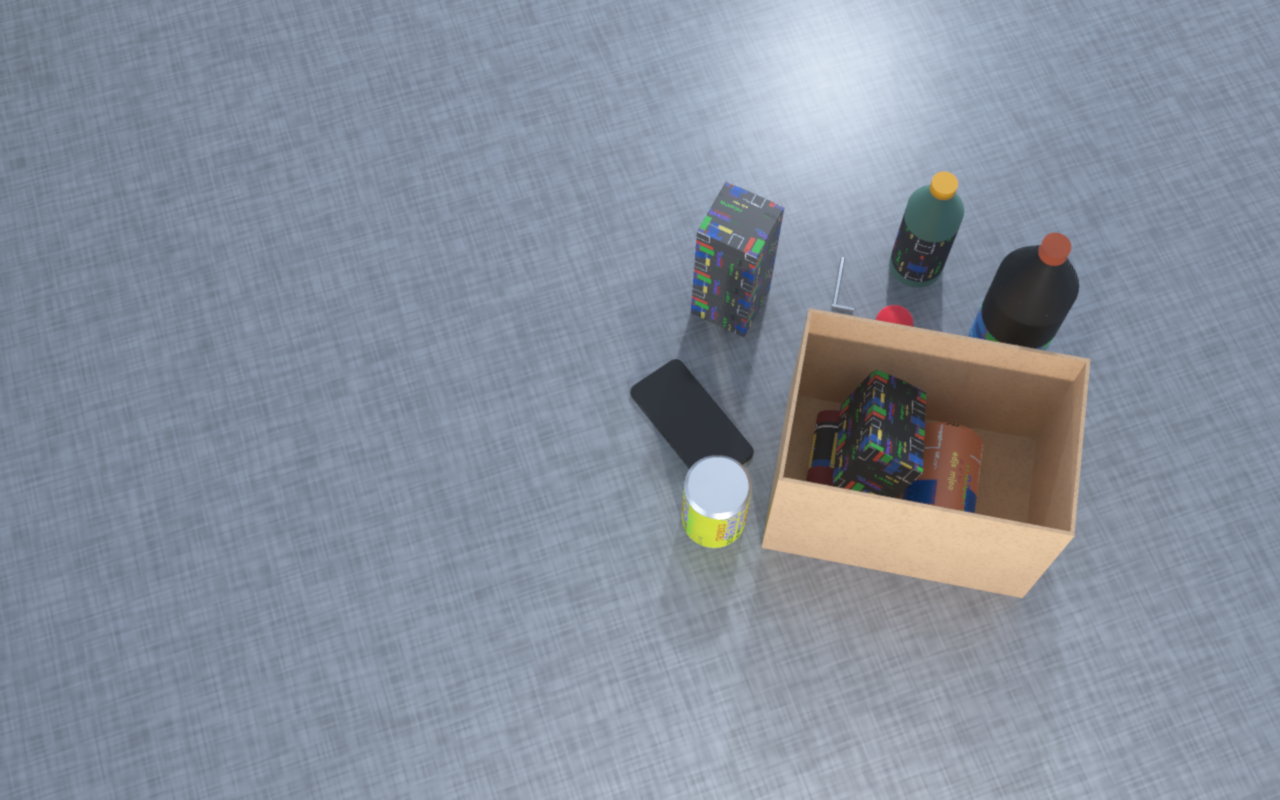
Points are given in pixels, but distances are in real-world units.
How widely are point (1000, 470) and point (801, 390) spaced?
9.85 inches

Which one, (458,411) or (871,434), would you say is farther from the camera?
(458,411)

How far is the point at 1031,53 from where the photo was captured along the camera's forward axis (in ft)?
6.636

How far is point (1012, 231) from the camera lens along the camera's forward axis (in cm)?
191.3

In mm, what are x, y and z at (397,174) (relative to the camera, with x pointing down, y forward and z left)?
(-288, 1943, 310)

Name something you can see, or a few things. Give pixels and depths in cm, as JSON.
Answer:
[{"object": "hex key", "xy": [838, 288], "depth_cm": 187.4}, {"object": "box", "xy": [735, 258], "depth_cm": 169.2}]

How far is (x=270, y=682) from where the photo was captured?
1.679 meters

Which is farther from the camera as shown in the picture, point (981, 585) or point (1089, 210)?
point (1089, 210)

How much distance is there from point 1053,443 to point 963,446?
0.098 m

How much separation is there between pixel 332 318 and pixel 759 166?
0.573 metres

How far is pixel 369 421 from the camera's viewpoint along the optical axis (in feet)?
5.923

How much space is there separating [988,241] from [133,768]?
46.53 inches

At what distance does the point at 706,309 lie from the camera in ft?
6.021

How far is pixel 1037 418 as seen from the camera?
174.5 centimetres

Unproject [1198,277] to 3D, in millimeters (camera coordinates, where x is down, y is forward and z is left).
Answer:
(-152, 1888, -694)

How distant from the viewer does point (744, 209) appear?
1693mm

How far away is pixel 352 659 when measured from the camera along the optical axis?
1690 millimetres
